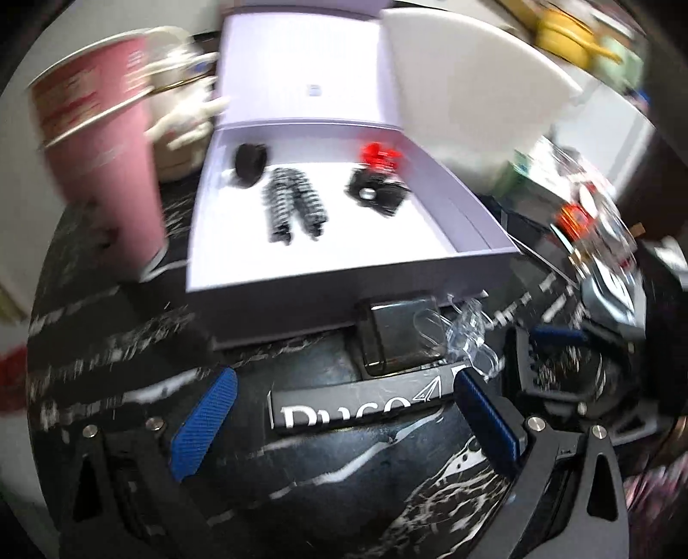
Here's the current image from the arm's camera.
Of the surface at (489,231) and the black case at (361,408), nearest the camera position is the black case at (361,408).
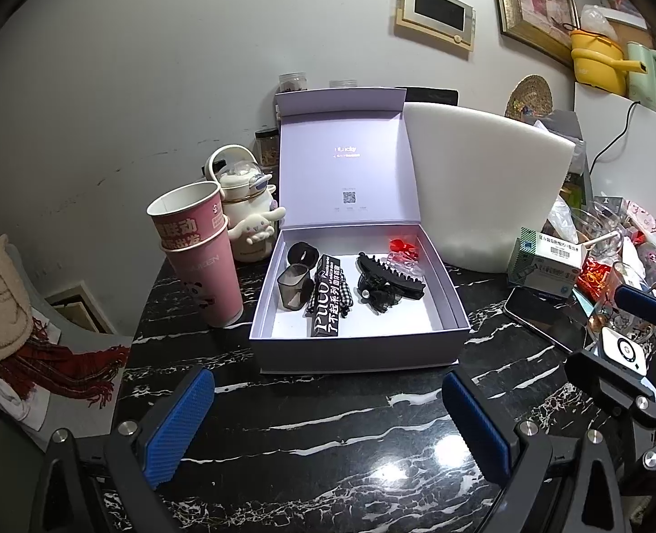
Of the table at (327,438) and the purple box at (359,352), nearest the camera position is the table.
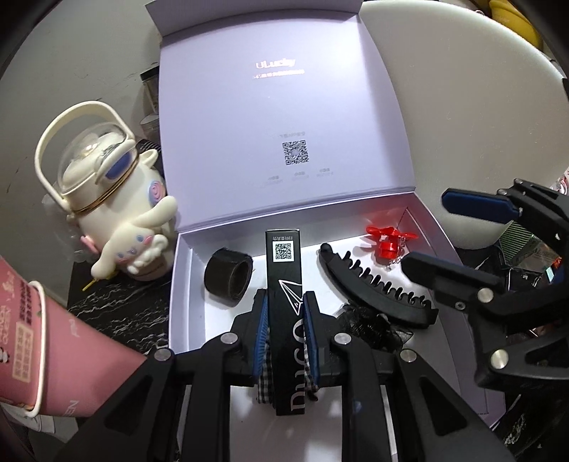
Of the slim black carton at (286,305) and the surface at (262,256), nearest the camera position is the slim black carton at (286,305).
